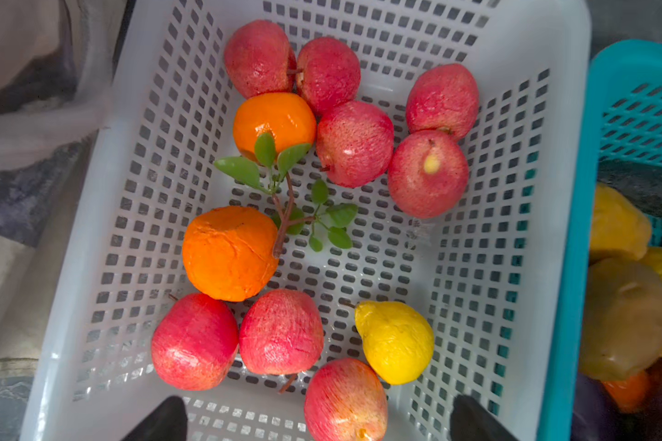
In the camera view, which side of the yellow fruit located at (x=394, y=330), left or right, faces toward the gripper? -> Left
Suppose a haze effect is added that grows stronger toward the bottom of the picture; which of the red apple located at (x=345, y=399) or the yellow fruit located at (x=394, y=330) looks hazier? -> The red apple
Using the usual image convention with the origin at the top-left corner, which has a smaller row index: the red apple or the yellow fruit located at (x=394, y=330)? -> The yellow fruit
